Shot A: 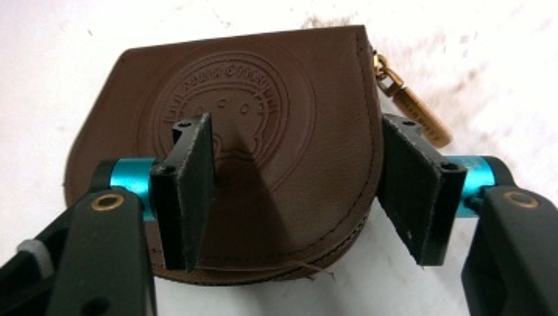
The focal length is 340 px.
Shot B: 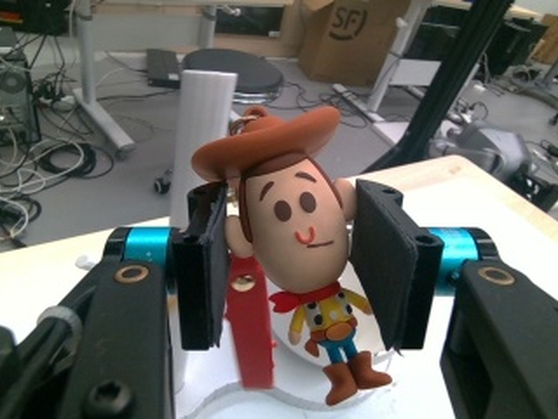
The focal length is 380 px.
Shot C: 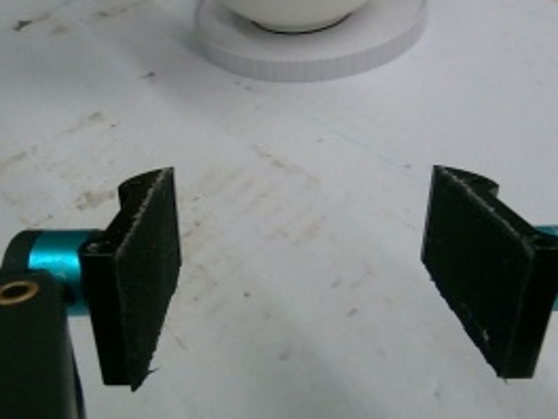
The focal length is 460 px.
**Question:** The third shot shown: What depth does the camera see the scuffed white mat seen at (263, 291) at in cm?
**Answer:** I'd estimate 19.3 cm.

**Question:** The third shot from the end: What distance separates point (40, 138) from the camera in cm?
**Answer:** It's about 16.2 cm away.

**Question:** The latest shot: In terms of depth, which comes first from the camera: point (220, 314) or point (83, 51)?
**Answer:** Point (220, 314) sits closer.

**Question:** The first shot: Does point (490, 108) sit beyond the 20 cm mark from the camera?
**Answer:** No

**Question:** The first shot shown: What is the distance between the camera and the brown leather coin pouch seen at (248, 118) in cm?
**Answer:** Estimated at 9.9 cm.

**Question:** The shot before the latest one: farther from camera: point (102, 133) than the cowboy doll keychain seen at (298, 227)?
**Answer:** Yes

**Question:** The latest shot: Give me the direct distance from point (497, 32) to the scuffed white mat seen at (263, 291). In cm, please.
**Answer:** It comes to 24.0 cm.

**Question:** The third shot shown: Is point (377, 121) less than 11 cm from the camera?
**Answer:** No

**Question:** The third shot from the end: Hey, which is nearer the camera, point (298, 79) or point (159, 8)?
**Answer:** The closer one is point (298, 79).

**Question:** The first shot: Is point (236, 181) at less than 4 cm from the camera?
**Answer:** No

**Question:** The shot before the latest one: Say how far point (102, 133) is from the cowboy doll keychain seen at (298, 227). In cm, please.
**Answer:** approx 173.8 cm

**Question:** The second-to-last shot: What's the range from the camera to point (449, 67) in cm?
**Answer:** 135.8 cm from the camera.

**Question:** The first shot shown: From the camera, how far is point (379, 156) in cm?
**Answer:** Approximately 9.0 cm.

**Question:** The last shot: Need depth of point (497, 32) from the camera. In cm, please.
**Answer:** That's 30.7 cm.

